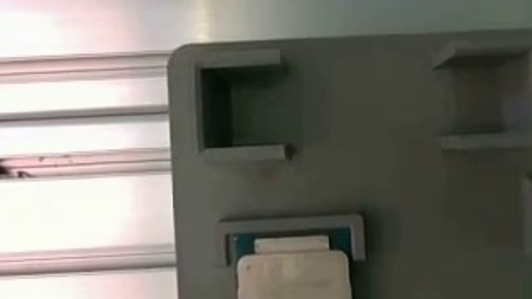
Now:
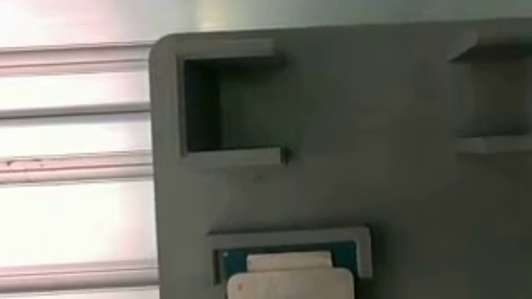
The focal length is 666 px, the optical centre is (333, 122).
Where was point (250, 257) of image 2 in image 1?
[257, 241]
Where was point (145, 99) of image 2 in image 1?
[164, 102]
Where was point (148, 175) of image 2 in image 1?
[166, 169]
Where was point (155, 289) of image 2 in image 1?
[173, 271]
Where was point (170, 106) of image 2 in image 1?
[187, 108]
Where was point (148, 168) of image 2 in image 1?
[166, 163]
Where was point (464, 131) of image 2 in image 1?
[446, 131]
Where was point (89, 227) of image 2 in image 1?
[114, 216]
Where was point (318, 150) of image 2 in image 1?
[317, 147]
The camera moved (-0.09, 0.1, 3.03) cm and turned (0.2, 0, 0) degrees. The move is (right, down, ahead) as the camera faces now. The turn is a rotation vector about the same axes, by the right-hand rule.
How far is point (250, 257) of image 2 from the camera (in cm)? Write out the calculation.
Same point in image 1: (257, 241)
Lens distortion: small
Without the rotation = (257, 241) rotated by (-0.2, 0, 0) degrees = (257, 243)
Disparity in y = 243 - 257 = -14 px
Pixels from centre = 243 - 122 = 121 px
Depth = (focal length * move down - pixels from centre * move ahead) / disparity = (666 * 0.1 - 121 * 3.03) / (-14) = (66.6 - 366.63) / (-14) = -300.03 / (-14) = 21.4 cm
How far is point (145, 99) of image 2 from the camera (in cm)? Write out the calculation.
Same point in image 1: (164, 102)
Lens distortion: small
Without the rotation = (164, 102) rotated by (-0.2, 0, 0) degrees = (164, 104)
Disparity in x = 164 - 145 = 19 px
Pixels from centre = 164 - 333 = -169 px
Depth = (focal length * move right - pixels from centre * move ahead) / disparity = (666 * (-0.09) - (-169) * 3.03) / 19 = (-59.94 - (-512.07)) / 19 = 452.13 / 19 = 23.8 cm
